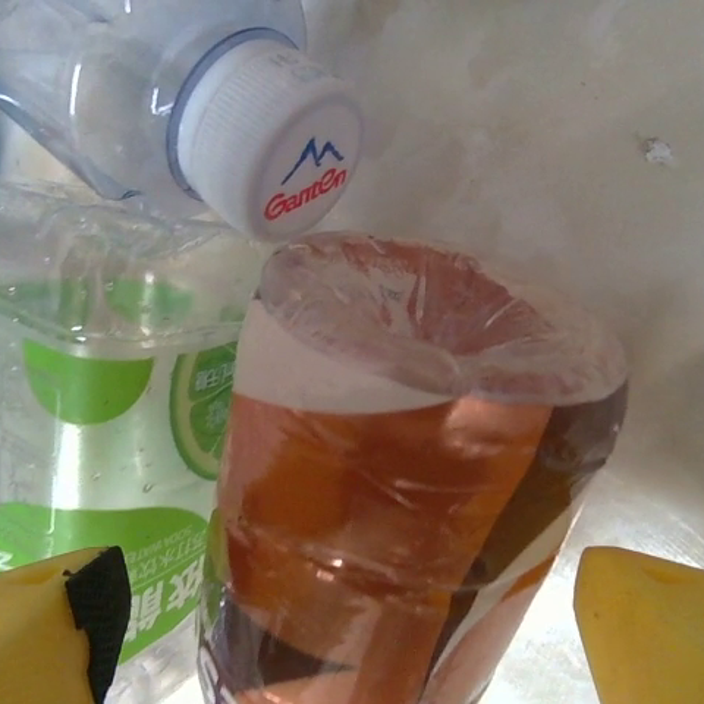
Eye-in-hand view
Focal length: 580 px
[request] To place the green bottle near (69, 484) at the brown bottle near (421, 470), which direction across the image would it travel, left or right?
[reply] Right.
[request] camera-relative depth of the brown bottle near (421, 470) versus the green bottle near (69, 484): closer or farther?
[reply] Closer.
